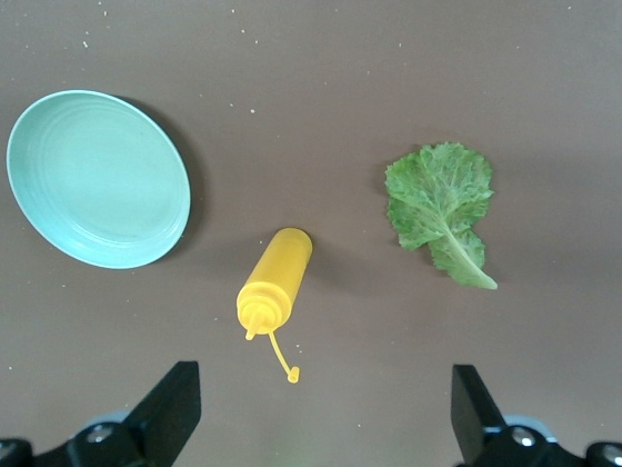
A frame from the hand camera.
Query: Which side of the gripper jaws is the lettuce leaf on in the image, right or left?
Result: right
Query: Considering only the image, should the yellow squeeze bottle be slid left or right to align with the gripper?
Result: right
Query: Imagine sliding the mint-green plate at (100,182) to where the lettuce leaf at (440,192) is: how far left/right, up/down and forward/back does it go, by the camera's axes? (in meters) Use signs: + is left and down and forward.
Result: [-0.376, 0.013, -0.033]
